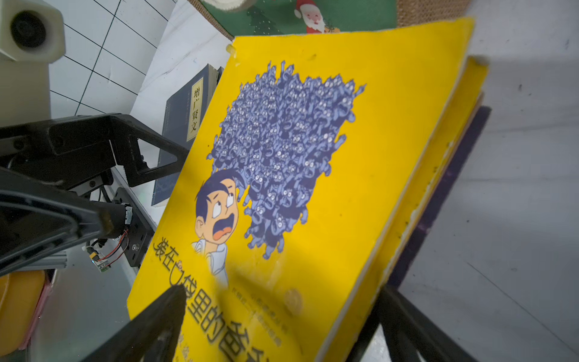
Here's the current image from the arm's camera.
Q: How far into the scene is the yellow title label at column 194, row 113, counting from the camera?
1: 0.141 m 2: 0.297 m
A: 2
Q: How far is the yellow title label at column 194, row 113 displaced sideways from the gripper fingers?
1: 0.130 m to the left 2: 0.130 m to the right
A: 1
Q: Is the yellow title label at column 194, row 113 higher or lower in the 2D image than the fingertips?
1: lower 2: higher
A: 2
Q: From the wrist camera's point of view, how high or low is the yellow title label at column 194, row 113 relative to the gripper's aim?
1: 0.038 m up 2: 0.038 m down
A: 1
